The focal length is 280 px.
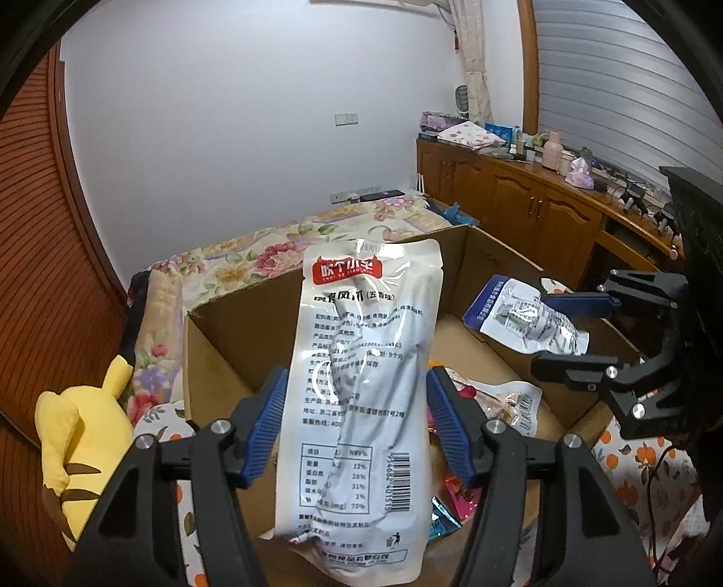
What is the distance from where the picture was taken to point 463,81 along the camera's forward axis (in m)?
1.625

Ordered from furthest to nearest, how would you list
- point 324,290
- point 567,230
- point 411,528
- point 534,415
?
point 567,230, point 534,415, point 324,290, point 411,528

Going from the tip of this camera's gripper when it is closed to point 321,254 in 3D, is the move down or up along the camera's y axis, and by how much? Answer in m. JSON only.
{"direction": "up", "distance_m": 0.060}

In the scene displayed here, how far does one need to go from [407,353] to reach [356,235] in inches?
41.93

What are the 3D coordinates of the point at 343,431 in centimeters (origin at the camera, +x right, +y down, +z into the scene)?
(-0.6, 4.9, 9.6)

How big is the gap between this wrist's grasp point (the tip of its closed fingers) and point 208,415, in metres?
0.108

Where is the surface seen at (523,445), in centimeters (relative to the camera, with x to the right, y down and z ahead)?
(4.9, 4.3, 6.3)

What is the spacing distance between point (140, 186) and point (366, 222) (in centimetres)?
152.0

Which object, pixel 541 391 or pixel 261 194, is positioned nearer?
pixel 541 391

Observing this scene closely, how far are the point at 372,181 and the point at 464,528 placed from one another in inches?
86.45

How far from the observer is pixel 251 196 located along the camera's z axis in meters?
1.723

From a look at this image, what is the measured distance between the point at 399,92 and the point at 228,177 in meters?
1.382

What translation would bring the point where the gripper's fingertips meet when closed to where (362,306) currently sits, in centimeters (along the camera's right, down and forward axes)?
(0.2, -3.2, 0.1)

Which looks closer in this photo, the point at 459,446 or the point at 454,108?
the point at 459,446

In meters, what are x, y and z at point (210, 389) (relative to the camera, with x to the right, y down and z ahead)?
(-0.109, 0.066, 0.175)

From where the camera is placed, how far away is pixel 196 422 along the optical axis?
0.132m

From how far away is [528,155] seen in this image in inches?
52.63

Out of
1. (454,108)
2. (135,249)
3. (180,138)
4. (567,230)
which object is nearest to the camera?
(567,230)

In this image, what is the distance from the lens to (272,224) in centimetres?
192.2

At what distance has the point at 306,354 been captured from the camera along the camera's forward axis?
121 mm

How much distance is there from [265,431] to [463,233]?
0.935 feet

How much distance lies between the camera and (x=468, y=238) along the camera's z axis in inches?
11.69

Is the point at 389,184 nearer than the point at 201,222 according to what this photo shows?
No

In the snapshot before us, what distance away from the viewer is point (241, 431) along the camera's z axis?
0.241ft

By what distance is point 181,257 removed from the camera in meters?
1.015

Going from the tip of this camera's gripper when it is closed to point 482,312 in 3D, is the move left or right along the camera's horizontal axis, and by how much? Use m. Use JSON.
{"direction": "right", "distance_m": 0.073}

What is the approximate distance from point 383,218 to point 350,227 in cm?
17.1
